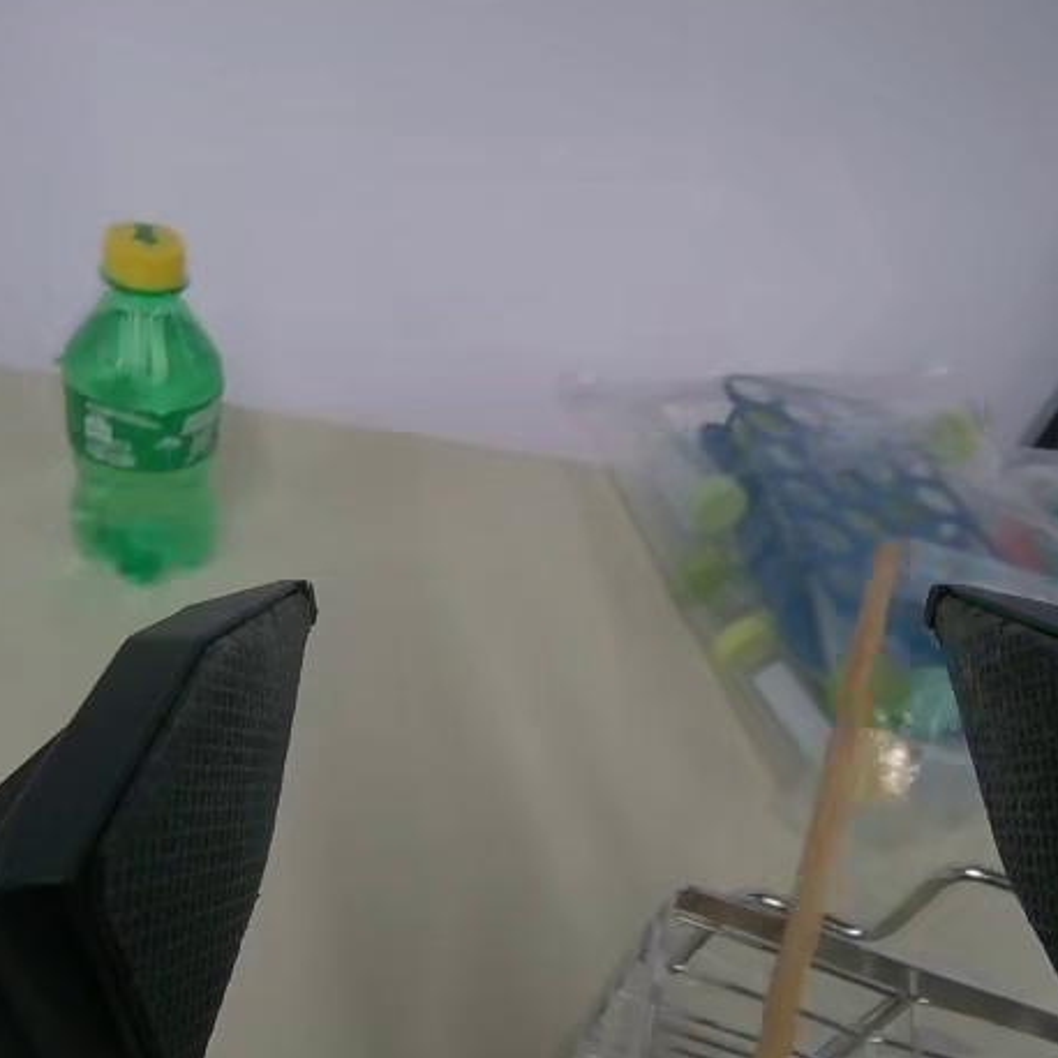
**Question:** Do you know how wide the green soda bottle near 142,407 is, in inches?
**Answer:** 2.4 in

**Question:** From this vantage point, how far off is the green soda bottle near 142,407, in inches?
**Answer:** 14.5 in

